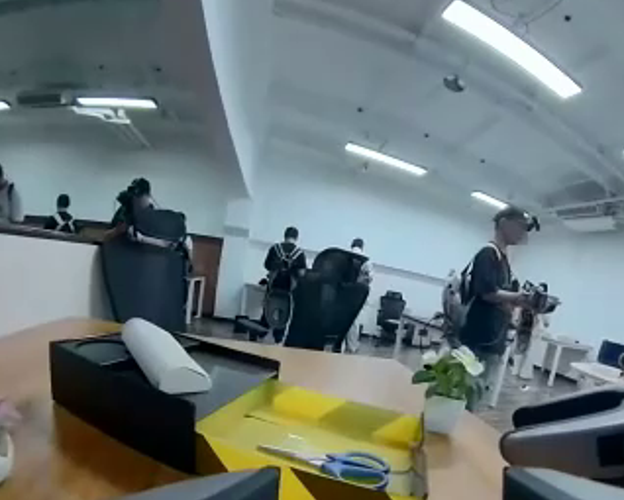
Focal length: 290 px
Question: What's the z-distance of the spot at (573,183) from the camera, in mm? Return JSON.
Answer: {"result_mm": 3827}

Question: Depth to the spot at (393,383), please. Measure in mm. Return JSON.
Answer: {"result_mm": 635}

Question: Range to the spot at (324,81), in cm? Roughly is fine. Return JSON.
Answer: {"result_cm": 375}

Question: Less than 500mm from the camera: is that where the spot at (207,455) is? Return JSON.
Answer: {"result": true}

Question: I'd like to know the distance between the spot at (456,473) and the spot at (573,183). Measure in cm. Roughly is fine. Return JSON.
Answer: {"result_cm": 562}

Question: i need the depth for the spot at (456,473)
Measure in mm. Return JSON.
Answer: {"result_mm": 270}

